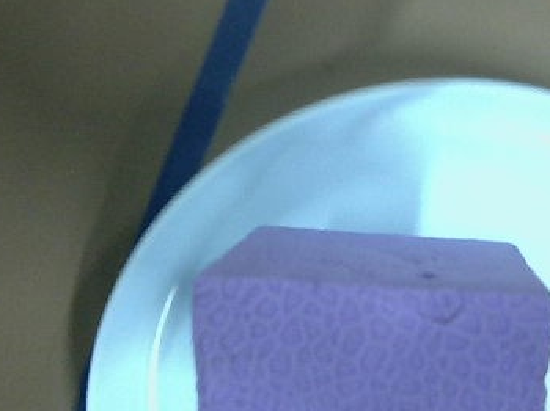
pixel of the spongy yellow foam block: Spongy yellow foam block not found
purple block (x, y): column 370, row 388
